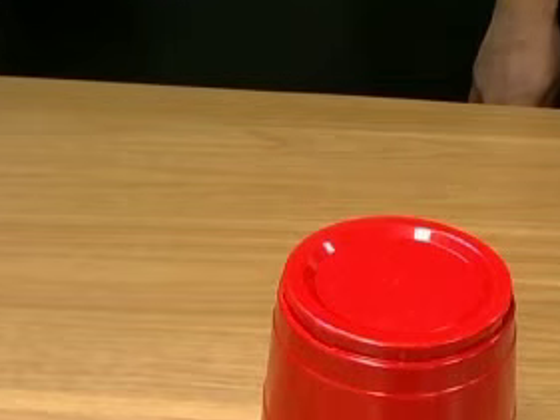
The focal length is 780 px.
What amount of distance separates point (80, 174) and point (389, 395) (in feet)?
1.153

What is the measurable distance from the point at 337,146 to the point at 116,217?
15.9cm

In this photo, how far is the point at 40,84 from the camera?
632mm

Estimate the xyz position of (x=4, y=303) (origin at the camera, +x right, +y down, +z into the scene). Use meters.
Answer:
(-0.129, 0.045, 0.388)

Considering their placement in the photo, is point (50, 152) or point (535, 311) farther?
point (50, 152)

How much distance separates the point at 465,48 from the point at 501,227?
0.977 ft

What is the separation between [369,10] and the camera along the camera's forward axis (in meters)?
0.680

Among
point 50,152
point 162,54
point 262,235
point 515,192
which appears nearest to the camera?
point 262,235

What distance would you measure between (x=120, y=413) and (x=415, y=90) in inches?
18.60

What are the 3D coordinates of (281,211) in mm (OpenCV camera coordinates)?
(2, 1, 458)

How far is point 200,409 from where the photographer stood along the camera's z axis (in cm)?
32.1

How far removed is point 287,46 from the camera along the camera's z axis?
70.0 cm

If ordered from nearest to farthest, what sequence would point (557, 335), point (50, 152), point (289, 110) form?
point (557, 335) < point (50, 152) < point (289, 110)

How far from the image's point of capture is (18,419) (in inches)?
12.61

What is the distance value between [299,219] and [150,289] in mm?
99

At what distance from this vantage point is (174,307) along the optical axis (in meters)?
0.381

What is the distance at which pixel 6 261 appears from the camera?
41.9 cm

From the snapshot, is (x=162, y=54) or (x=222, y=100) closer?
(x=222, y=100)

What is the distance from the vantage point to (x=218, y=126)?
56.4 centimetres

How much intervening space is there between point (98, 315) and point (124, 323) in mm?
14

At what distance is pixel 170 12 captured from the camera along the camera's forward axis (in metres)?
0.694

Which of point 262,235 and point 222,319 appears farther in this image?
point 262,235

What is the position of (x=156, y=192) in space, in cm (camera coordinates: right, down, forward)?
(-7.2, -1.1, 48.2)
